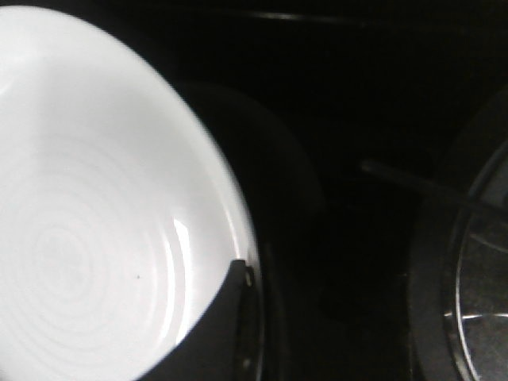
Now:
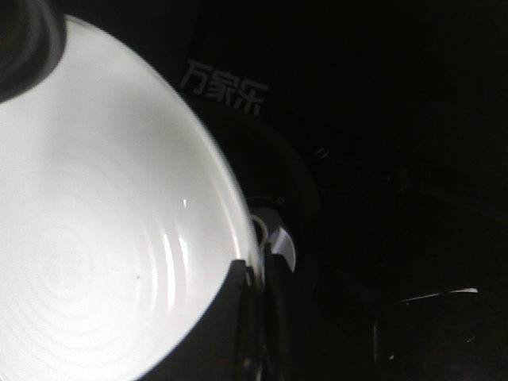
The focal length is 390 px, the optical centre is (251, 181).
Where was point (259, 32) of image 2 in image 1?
hidden
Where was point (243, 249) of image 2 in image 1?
moved
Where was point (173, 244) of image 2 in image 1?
moved
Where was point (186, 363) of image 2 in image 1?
on the gripper
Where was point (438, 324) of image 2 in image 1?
out of view
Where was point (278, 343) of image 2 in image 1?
on the gripper
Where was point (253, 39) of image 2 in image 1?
hidden
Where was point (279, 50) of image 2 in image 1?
hidden
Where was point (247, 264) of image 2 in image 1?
on the gripper
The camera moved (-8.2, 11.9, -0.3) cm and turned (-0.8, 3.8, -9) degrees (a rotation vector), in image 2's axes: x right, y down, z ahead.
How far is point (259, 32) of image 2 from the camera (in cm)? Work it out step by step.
Same point in image 1: hidden, so can't triangulate
Depth: about 19.1 cm
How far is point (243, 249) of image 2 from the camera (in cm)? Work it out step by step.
Same point in image 1: it moved, so can't triangulate
Depth: about 11.4 cm
